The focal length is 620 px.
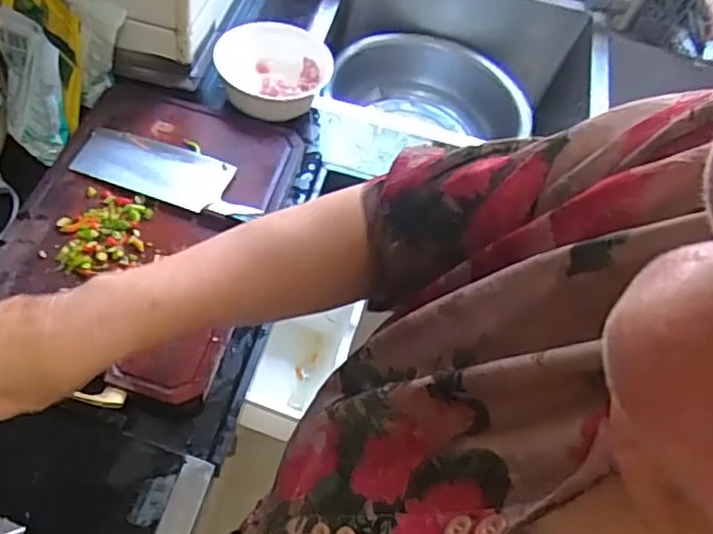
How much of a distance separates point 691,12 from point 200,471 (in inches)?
37.38

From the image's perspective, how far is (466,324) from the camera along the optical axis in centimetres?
30.6

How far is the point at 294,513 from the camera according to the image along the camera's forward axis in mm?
329

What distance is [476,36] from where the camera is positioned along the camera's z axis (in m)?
1.170

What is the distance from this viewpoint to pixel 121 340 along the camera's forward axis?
1.134ft

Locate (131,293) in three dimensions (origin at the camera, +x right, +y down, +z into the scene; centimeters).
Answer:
(-13.3, 1.5, 35.2)

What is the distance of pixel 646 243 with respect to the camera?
0.255 m

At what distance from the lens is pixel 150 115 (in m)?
0.758

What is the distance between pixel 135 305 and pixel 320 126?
549mm

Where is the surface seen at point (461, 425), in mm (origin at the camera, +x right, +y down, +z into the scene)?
(45, 71, 288)

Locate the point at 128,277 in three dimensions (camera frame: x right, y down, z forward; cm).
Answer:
(-13.7, 0.6, 35.8)

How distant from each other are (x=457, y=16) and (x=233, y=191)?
632mm

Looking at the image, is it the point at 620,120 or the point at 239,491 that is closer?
the point at 620,120

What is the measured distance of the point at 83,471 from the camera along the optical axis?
0.633 m

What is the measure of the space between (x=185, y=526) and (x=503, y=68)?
95.0 cm

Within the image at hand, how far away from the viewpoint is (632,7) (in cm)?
104.4

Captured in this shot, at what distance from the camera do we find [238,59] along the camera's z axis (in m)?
0.843

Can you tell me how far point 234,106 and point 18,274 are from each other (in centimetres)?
35.7

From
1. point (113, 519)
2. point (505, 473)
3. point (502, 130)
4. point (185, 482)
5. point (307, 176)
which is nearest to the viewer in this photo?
point (505, 473)

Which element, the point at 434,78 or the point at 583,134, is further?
the point at 434,78

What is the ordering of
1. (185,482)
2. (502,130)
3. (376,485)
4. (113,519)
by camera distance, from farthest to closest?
(502,130) → (113,519) → (185,482) → (376,485)

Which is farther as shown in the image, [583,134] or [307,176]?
[307,176]

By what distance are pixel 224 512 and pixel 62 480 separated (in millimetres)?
652
